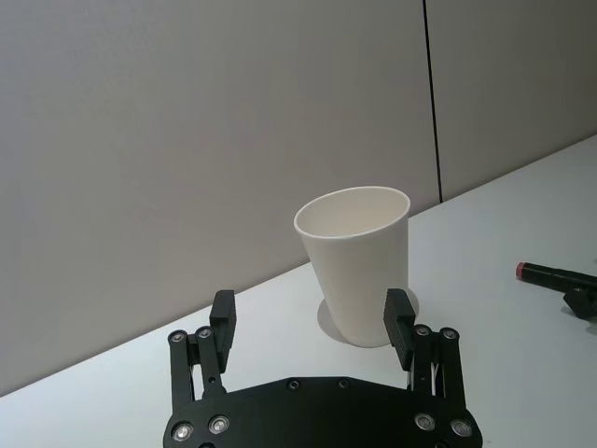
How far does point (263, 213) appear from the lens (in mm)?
408

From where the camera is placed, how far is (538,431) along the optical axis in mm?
214

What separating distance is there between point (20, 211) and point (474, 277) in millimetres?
415

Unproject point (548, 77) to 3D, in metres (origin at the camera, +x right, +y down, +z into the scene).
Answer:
(0.354, -0.209, 0.513)

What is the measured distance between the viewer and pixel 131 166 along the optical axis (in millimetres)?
339

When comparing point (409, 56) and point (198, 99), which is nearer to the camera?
point (198, 99)

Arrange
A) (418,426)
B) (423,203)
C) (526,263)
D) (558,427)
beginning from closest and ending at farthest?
(418,426), (558,427), (526,263), (423,203)

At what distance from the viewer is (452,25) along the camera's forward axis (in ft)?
1.396

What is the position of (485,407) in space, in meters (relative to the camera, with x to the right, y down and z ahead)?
(0.121, 0.117, 0.234)

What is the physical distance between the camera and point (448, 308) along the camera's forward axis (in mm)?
322

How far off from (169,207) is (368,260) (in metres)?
0.213

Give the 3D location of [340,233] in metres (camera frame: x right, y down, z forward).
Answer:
(0.038, 0.007, 0.322)

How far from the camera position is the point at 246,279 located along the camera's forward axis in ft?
1.403

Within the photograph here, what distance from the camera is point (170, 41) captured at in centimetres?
31.9

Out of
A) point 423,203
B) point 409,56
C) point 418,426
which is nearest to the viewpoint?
point 418,426

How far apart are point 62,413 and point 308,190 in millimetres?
314

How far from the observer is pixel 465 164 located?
0.507 meters

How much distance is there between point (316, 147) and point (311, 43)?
10.4 centimetres

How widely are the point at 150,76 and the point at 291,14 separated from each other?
0.479ft

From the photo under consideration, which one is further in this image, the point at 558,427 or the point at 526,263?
the point at 526,263

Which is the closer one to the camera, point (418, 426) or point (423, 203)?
point (418, 426)

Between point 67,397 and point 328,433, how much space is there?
337mm

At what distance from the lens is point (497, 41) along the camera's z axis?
0.458 m
